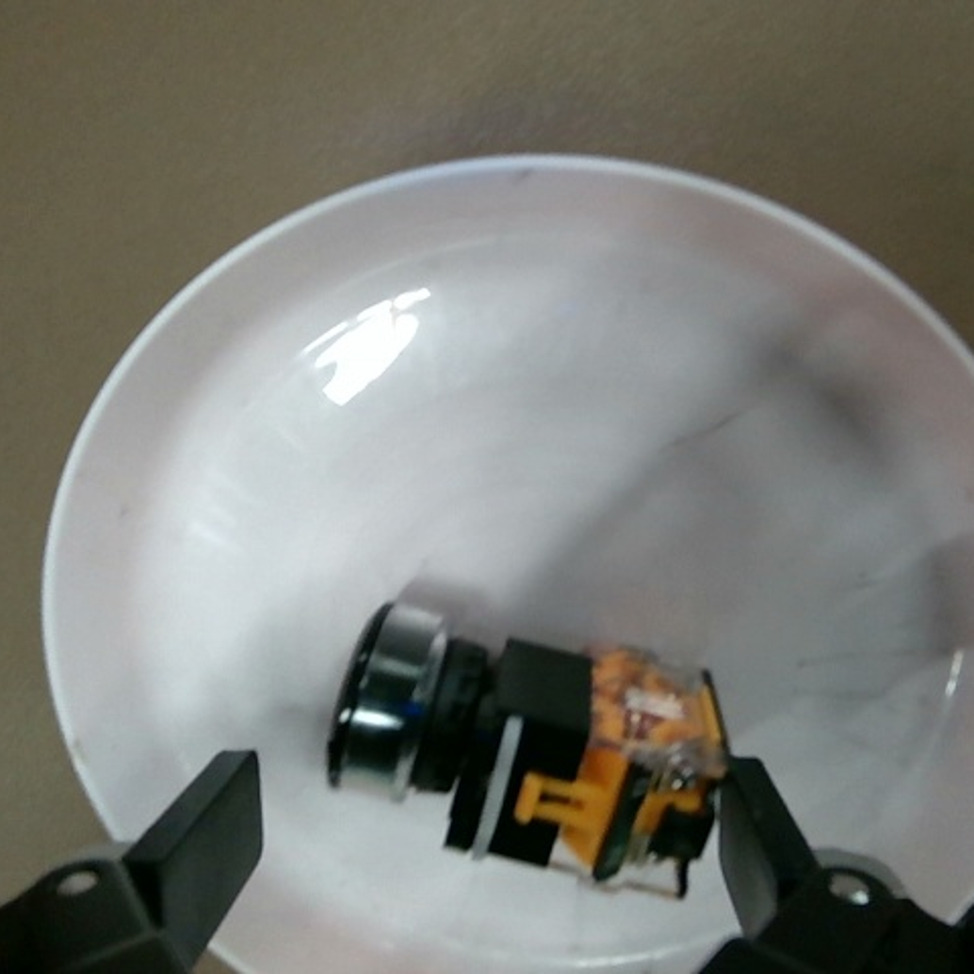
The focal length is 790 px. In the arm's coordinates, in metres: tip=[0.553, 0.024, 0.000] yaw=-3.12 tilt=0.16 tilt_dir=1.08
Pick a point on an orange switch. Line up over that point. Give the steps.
Orange switch: pixel (546, 761)
Where the gripper would land: (500, 763)
Offset right in the image: about 0.013 m
Offset up in the image: about 0.024 m
Image right, in the arm's axes = (cos(yaw), sin(yaw)) = (cos(-3.12), sin(-3.12)) = (-1.000, -0.022)
Image up, in the arm's axes = (-sin(yaw), cos(yaw)) = (0.022, -1.000)
Move = offset right * image right + offset up * image up = 0.013 * (-1.000, -0.022) + 0.024 * (0.022, -1.000) = (-0.012, -0.024) m
Goal = tip + move = (0.553, 0.024) + (-0.012, -0.024) = (0.541, 0.000) m
Length of the move = sqrt((-0.012)^2 + (-0.024)^2) = 0.027 m
Lined up before moving (within 0.02 m)? 0.027 >= 0.02, so no
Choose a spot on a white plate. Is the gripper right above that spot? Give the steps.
White plate: pixel (199, 506)
Where the gripper would land: (500, 763)
Offset right in the image: about -0.058 m
Offset up in the image: about 0.058 m
Image right, in the arm's axes = (cos(yaw), sin(yaw)) = (cos(-3.12), sin(-3.12)) = (-1.000, -0.022)
Image up, in the arm's axes = (-sin(yaw), cos(yaw)) = (0.022, -1.000)
Move = offset right * image right + offset up * image up = -0.058 * (-1.000, -0.022) + 0.058 * (0.022, -1.000) = (0.059, -0.057) m
Goal = tip + move = (0.553, 0.024) + (0.059, -0.057) = (0.612, -0.033) m
Length of the move = sqrt(0.059^2 + (-0.057)^2) = 0.082 m
Lined up (within 0.02 m)? 0.082 >= 0.02, so no
